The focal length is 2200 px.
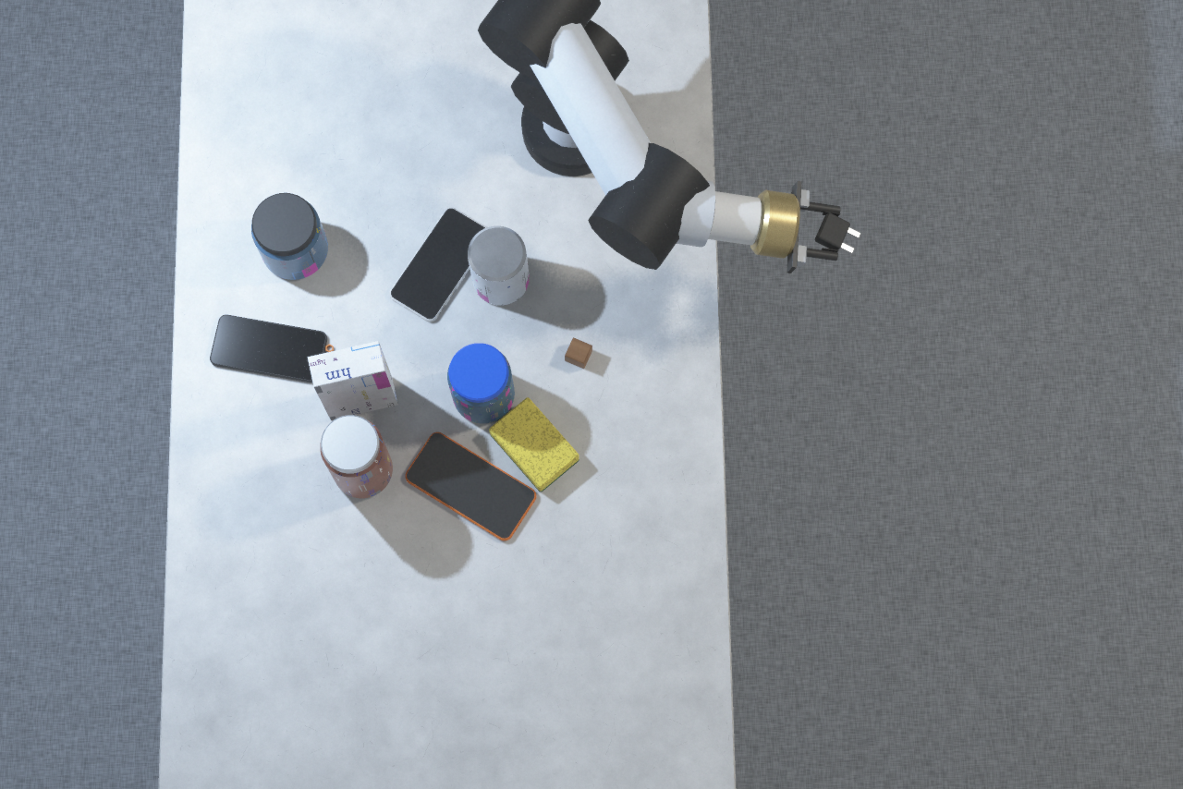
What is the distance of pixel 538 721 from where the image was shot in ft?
8.935

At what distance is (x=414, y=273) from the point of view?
9.404ft

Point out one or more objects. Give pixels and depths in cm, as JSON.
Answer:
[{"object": "jar", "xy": [481, 382], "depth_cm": 271.9}, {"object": "box", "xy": [353, 380], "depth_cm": 267.6}]

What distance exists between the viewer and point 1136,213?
3610 mm

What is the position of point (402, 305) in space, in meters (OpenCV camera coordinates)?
(-0.246, -0.116, 2.857)

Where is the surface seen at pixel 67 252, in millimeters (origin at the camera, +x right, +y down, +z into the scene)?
(-863, -233, 3613)

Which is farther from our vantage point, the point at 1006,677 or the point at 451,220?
the point at 1006,677

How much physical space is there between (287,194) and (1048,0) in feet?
5.028

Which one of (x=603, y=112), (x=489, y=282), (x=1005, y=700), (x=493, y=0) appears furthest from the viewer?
(x=1005, y=700)

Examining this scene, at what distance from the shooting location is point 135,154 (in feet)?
11.993

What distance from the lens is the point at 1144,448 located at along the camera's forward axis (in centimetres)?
350.8

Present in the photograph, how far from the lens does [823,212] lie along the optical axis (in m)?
2.655

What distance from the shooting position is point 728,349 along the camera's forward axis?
355.8cm

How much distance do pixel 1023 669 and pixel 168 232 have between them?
1.549 m

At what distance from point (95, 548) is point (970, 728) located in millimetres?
1403

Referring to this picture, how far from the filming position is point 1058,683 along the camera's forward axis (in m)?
3.414

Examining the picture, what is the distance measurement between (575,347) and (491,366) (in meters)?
0.142

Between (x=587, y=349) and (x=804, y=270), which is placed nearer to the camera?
(x=587, y=349)
